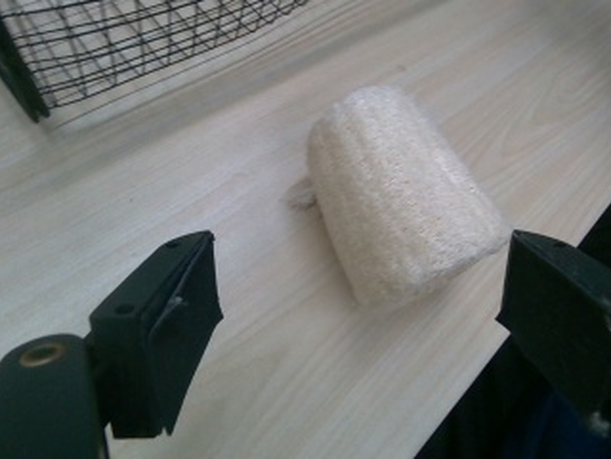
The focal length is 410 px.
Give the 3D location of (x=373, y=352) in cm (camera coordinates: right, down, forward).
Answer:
(3.0, 5.5, 18.3)

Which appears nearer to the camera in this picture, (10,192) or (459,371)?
(10,192)

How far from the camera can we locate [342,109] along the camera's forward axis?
15.9 centimetres

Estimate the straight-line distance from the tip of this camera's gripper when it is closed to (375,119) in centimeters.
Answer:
6.5

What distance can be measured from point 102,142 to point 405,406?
17.6 cm

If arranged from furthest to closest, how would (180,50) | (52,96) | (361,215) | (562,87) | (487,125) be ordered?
1. (562,87)
2. (487,125)
3. (180,50)
4. (52,96)
5. (361,215)

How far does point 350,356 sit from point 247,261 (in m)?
0.061

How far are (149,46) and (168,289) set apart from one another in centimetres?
17.3

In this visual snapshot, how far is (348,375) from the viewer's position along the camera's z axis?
17.7 centimetres

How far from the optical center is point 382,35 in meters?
0.256

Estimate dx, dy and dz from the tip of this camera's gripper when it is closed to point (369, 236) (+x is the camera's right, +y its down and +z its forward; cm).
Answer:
(0.9, -0.4, 3.6)

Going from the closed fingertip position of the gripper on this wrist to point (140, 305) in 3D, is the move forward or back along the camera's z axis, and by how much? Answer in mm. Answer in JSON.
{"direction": "back", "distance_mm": 45}

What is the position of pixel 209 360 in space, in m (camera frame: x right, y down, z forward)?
(-0.038, 0.051, 0.164)

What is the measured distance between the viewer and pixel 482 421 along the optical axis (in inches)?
9.63

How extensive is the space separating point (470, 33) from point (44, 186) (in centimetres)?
27.5

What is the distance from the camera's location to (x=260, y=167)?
200 mm

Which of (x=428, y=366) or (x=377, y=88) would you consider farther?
(x=428, y=366)

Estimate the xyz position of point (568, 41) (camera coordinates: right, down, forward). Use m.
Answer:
(0.206, -0.148, 0.315)

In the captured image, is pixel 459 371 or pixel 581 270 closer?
pixel 581 270

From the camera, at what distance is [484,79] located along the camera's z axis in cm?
26.9

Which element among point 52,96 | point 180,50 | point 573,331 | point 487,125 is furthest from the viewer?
point 487,125

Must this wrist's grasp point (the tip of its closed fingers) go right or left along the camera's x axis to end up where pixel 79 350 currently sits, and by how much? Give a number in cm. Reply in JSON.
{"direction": "left", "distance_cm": 4.9}

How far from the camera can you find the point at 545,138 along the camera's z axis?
0.874 feet

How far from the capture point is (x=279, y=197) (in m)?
0.197

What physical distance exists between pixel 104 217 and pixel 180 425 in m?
0.088

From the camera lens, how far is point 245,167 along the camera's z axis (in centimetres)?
19.8

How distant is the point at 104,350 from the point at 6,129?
0.154m
